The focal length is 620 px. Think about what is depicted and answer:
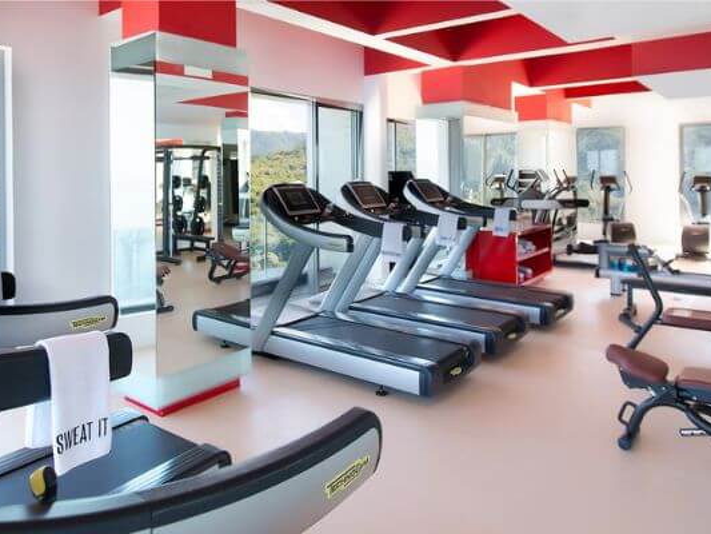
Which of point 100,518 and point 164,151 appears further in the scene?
point 164,151

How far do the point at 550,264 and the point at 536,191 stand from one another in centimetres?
152

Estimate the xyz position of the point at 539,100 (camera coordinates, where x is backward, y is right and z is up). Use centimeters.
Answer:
(-1128, 324, 294)

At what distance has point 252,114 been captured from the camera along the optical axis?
6.25 m

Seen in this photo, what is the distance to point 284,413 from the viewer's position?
12.3 feet

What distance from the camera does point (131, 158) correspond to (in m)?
4.84

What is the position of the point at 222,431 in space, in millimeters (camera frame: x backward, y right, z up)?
(-3431, -747, -920)

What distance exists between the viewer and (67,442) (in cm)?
128

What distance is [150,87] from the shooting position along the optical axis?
3.98 metres

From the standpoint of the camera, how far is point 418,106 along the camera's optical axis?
8214 millimetres

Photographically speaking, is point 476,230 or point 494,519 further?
point 476,230

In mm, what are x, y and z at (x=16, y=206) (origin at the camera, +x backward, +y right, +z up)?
(-4062, -2296, 411)

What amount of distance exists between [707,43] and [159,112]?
639cm

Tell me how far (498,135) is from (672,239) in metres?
4.91

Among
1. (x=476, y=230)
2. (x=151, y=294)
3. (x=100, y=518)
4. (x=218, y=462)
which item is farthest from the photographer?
(x=476, y=230)

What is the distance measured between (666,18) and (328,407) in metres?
4.07

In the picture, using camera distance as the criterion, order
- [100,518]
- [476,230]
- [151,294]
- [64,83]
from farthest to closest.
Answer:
[476,230] → [151,294] → [64,83] → [100,518]

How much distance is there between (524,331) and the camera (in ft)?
17.3

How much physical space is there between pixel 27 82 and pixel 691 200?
11765 millimetres

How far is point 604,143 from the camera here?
12.7 meters

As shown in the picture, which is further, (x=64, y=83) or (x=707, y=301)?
(x=707, y=301)

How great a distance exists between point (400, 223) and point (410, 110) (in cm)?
374

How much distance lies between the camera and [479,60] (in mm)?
6786
